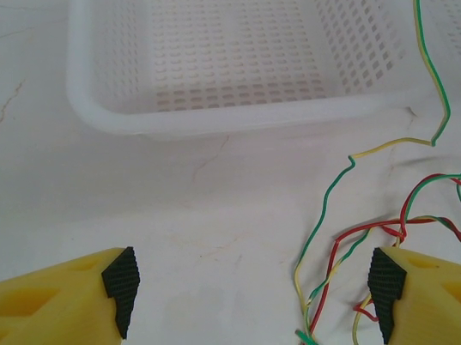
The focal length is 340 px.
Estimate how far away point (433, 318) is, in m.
0.064
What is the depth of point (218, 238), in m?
0.282
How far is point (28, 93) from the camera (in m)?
0.318
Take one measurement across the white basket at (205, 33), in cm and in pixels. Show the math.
Physical span ≈ 25.8 cm
Opposite edges: (69, 36), (415, 36)
Span in pixels = 415 − 69 = 346 px
